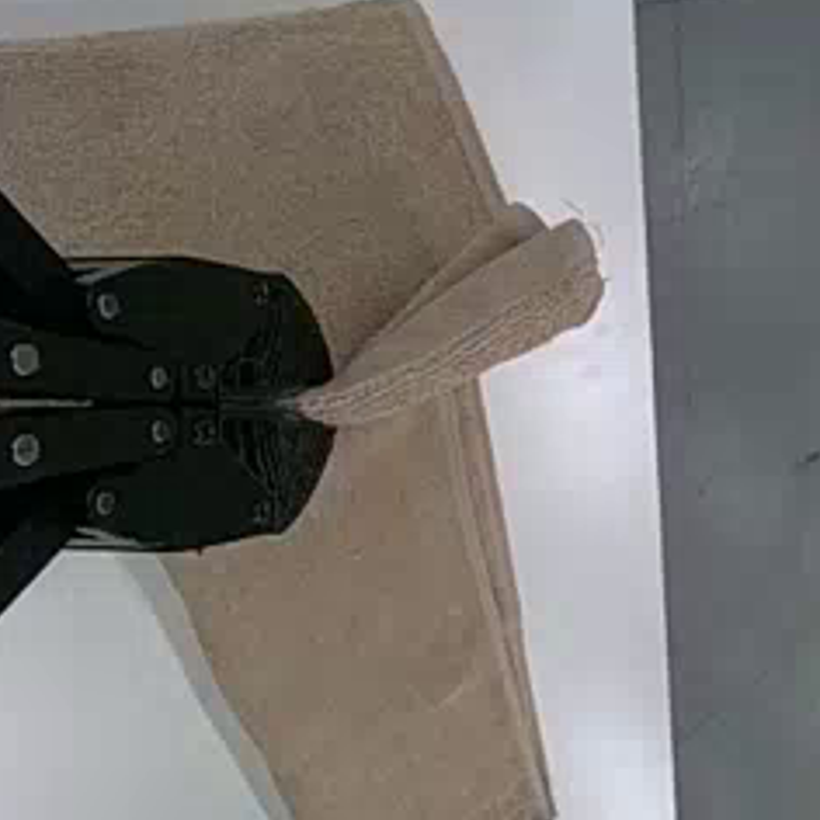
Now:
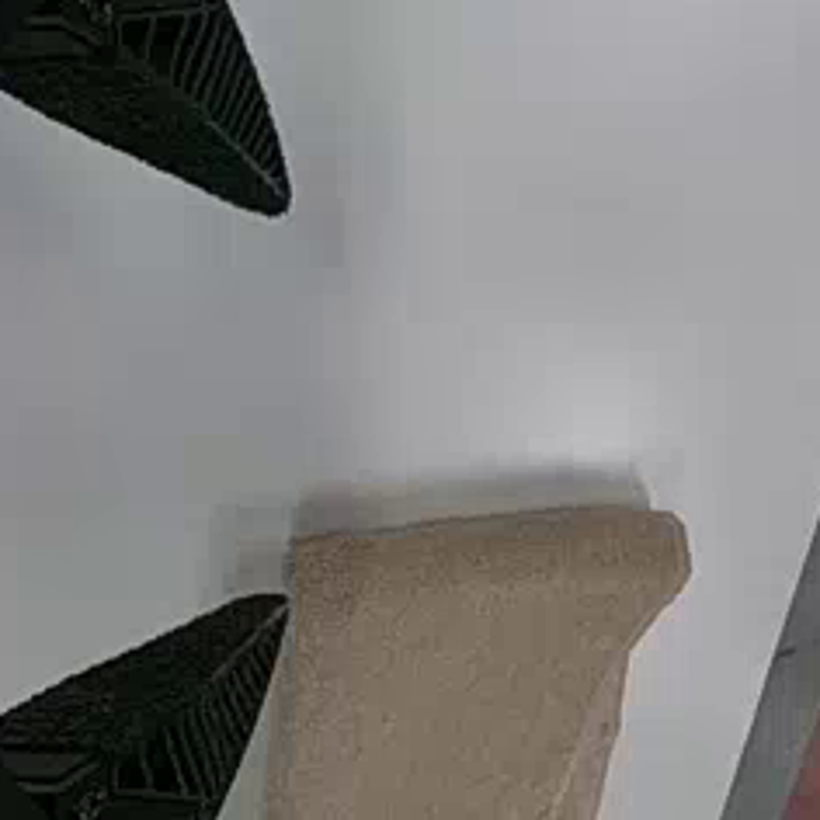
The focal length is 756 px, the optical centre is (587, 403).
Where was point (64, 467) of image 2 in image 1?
out of view
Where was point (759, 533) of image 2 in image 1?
[569, 129]
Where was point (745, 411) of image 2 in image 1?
out of view
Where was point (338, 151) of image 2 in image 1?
out of view
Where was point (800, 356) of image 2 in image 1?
out of view
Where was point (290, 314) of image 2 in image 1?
out of view
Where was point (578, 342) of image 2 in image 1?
out of view
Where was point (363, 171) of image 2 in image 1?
out of view
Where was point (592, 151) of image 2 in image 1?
out of view
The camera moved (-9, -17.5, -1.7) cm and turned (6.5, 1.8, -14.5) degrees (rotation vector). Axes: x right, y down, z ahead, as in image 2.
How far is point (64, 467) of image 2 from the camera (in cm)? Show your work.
Match in image 1: out of view, so can't triangulate
Depth by eye: about 23.3 cm
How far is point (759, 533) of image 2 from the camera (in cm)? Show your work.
Match in image 1: (569, 129)
Lens distortion: small
With the camera's turn undone = (569, 129) rotated by (-6.5, -1.8, 14.5) degrees = (603, 223)
Parallax in y = 223 - 533 = -310 px
Pixels from centre = 223 - 403 = -180 px
Depth = (focal length * move down - pixels from centre * move ahead) / parallax = (756 * (-17.5) - (-180) * (-1.7)) / (-310) = (-13230 - 306) / (-310) = -13536 / (-310) = 43.7 cm
